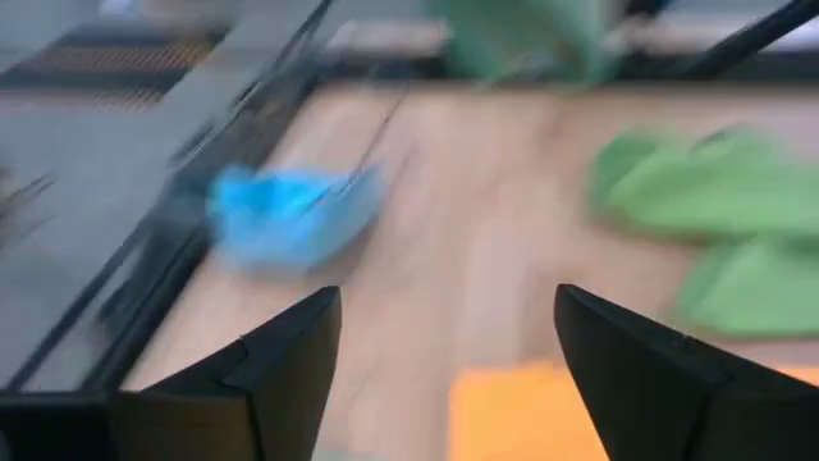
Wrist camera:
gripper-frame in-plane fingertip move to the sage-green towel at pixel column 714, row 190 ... Right 24.7 cm, down 2.9 cm.
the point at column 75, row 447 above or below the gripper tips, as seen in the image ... Below.
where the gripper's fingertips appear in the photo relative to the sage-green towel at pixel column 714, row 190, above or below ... Below.
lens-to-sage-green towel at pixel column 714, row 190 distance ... 35.0 cm.
